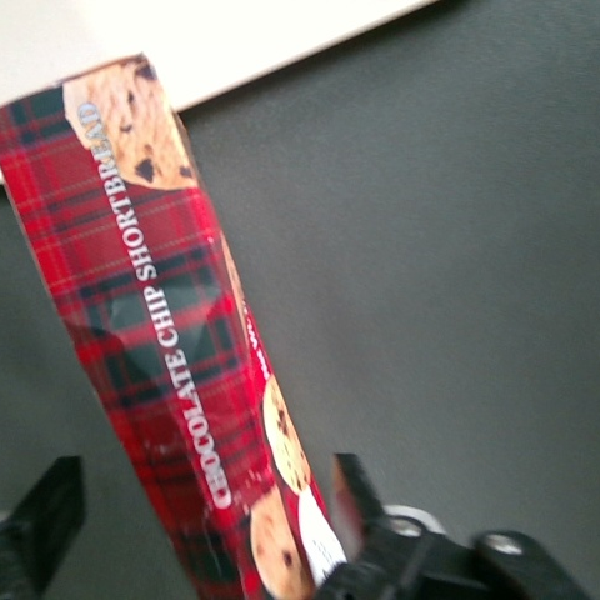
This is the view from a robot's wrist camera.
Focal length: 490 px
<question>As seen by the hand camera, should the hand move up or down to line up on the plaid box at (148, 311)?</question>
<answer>Up.</answer>
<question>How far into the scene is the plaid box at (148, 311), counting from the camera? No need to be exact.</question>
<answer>111 millimetres.</answer>
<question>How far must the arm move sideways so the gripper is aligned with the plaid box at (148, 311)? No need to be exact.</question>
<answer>Left by 9 millimetres.</answer>
